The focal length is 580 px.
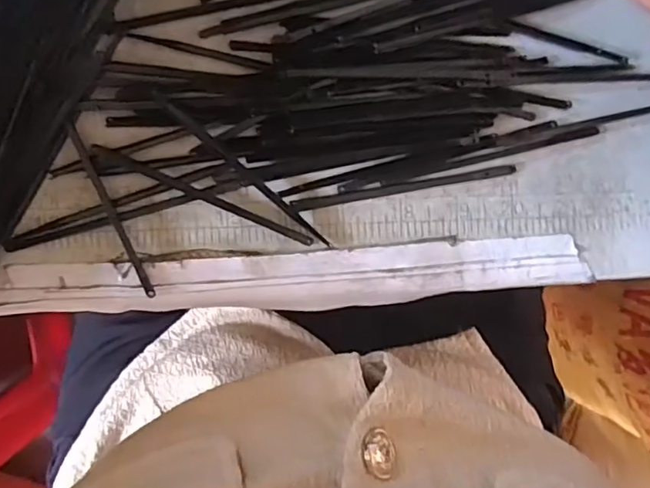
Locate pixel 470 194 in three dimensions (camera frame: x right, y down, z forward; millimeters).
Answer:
(63, -23, 261)

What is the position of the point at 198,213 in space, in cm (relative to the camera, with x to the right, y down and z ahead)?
(-5.5, -1.3, 24.3)

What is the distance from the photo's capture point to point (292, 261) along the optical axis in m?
0.247

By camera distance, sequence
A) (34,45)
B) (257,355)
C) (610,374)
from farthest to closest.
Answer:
(610,374) → (257,355) → (34,45)

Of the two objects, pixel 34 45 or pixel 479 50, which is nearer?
pixel 34 45

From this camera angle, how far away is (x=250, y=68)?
0.238m

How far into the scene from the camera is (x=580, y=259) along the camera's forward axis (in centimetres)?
27.1

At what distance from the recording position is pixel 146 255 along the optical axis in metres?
0.239

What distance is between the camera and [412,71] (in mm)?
248

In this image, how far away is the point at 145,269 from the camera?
9.17 inches

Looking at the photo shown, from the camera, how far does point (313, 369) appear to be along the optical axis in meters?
0.246

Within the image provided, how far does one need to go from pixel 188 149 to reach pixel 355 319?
0.769 ft

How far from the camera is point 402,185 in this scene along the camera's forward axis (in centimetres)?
25.4

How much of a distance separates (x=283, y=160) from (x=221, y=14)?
0.068 meters

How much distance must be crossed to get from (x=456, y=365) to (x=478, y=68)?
0.186m

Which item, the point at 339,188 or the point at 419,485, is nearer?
the point at 419,485

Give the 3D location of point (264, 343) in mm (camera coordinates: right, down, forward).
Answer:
(-37, 58, 344)

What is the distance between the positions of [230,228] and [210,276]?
0.073 feet

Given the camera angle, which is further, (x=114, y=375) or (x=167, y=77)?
(x=114, y=375)

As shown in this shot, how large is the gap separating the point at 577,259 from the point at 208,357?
0.671 feet

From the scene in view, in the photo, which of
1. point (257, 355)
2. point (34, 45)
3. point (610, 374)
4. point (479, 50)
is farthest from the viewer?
point (610, 374)

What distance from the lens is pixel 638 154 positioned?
0.889 ft

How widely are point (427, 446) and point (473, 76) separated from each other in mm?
154
